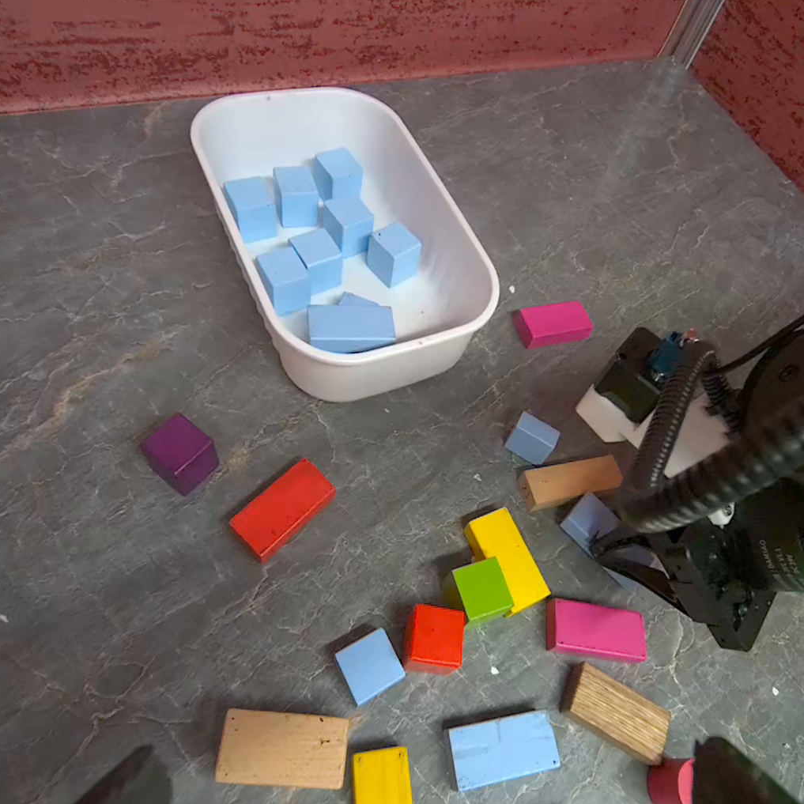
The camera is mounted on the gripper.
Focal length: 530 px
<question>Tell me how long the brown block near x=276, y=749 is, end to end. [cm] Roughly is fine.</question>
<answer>6 centimeters</answer>
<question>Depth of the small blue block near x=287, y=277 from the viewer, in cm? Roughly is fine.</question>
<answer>38 centimeters</answer>
